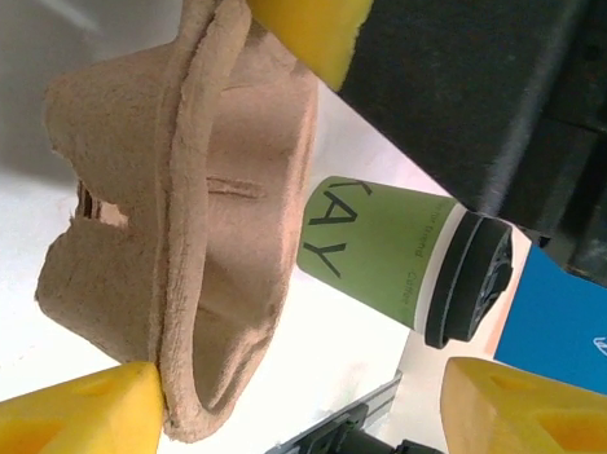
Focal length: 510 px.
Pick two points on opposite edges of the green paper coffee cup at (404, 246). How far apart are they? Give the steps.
Physical size ≈ 7.2 cm
Opposite edges: (370, 305), (435, 195)
Size in pixels = √((435 − 370)² + (305 − 195)²) = 128 px
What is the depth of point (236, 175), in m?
0.151
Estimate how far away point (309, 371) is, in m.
0.440
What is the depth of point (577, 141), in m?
0.084
